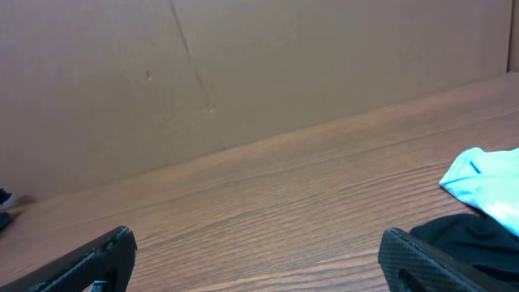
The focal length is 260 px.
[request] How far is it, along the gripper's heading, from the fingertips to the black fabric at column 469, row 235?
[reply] about 12.7 centimetres
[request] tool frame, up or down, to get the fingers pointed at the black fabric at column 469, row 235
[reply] down
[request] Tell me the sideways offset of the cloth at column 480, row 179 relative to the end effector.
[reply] 25.5 centimetres right
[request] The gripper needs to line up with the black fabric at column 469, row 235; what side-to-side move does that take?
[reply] 20.9 centimetres right
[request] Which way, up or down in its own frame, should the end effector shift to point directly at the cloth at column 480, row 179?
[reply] down
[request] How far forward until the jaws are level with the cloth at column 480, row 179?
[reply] about 18.5 centimetres
